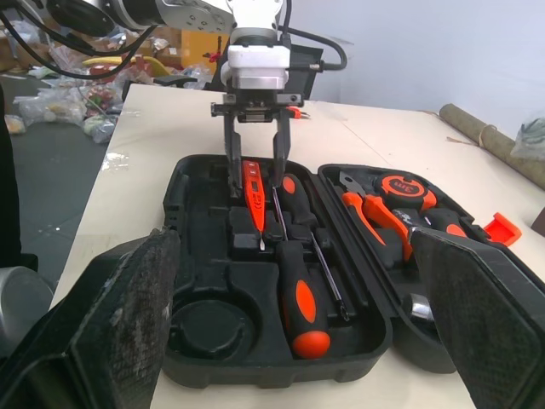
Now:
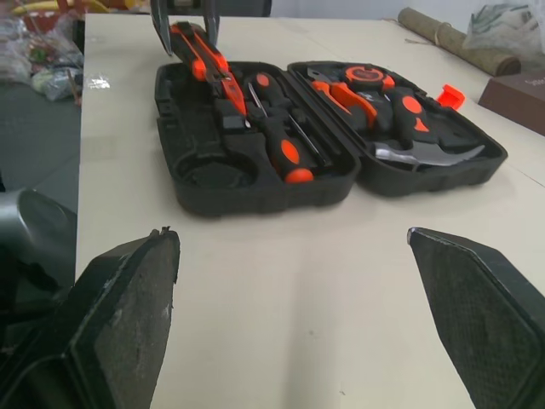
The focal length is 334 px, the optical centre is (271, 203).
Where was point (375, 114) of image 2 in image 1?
[413, 244]
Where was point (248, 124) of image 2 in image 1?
[262, 246]
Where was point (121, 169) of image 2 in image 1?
hidden
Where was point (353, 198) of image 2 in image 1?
[381, 369]
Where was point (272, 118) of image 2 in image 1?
[291, 244]
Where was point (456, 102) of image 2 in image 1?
[509, 238]
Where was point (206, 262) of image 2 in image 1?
out of view
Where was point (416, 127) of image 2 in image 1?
hidden
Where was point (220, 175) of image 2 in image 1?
[215, 323]
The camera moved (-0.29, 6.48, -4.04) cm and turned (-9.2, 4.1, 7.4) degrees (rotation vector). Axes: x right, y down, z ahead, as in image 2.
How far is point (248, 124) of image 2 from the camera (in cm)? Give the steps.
In image 1: (262, 246)
Lens distortion: small
Corrected for the turn = (262, 246) rotated by (9.2, -4.1, -7.4) degrees = (240, 195)
Disparity in y = 195 − 124 = 71 px
Pixels from centre = 195 − 203 = -8 px
Depth = (focal length × move down − pixels from centre × move ahead) / disparity = (334 × 6.48 − (-8) × (-4.04)) / 71 = (2164.32 − 32.32) / 71 = 2132 / 71 = 30.0 cm
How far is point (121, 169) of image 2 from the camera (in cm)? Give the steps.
In image 1: hidden, so can't triangulate
Depth by eye ≈ 27.1 cm
